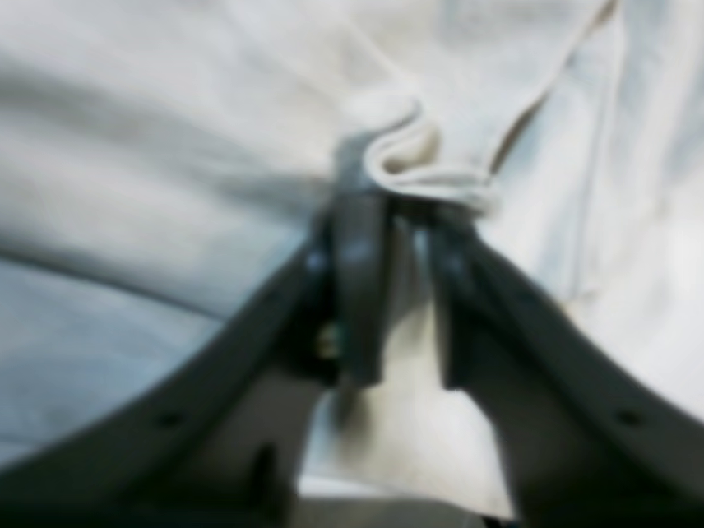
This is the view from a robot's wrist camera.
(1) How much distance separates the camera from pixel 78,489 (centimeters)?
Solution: 5.0 centimeters
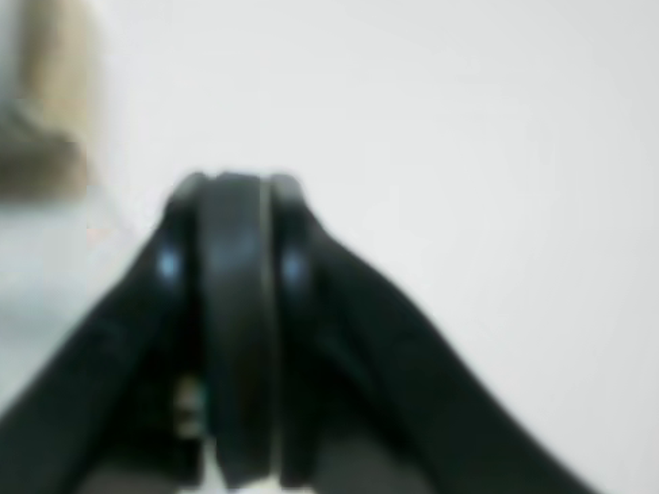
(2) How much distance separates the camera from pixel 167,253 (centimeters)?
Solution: 9.6 centimeters
